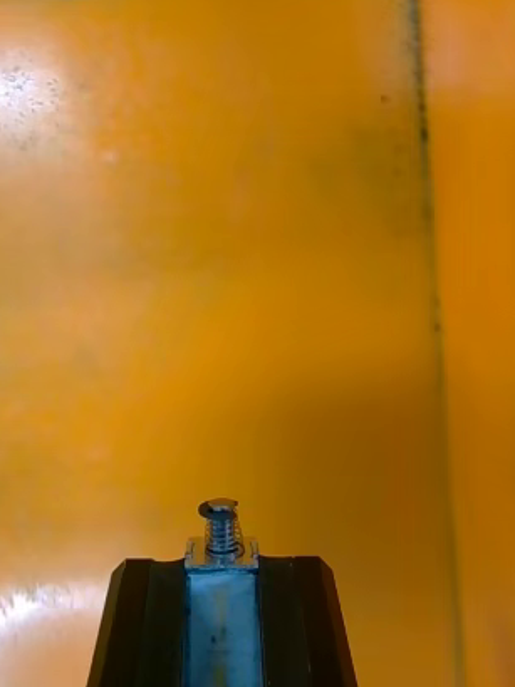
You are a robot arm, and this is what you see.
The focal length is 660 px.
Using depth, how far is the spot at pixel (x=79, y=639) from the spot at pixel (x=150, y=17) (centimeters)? The straight-line distance between the spot at pixel (x=79, y=639) and the spot at pixel (x=150, y=17) is 16.4 cm.
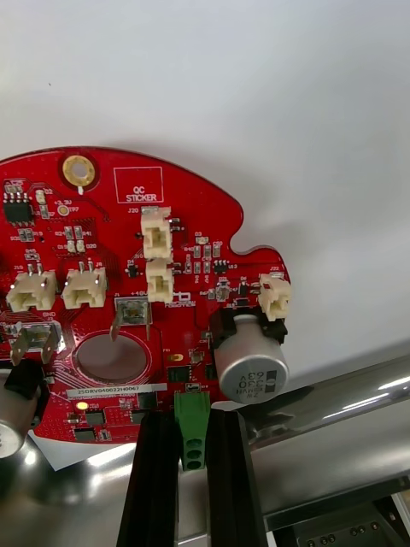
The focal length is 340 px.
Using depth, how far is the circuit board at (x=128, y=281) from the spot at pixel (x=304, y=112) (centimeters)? The straight-line distance between the circuit board at (x=128, y=281) and the spot at pixel (x=304, y=112) is 5.9 cm.
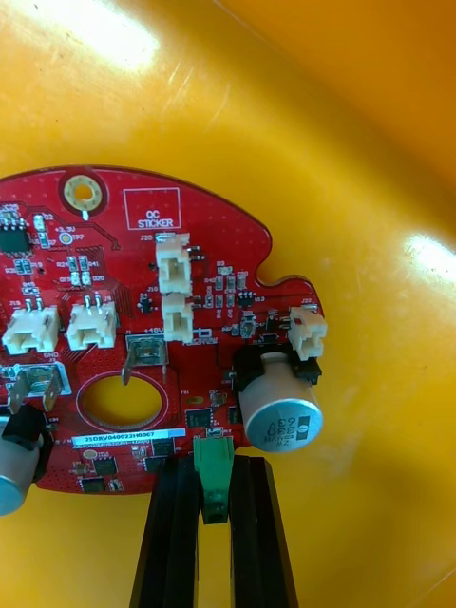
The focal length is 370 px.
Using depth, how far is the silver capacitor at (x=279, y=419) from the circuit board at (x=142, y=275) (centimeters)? The straight-line distance between the silver capacitor at (x=279, y=419) and the circuit board at (x=142, y=275) is 4.3 cm.
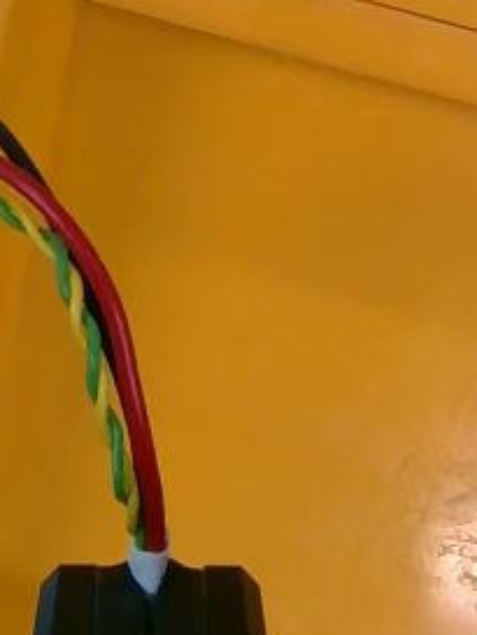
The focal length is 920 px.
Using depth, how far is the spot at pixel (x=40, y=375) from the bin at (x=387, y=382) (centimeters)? The straight-line distance between the spot at pixel (x=40, y=375) and the bin at (x=387, y=382) is 11.5 cm.
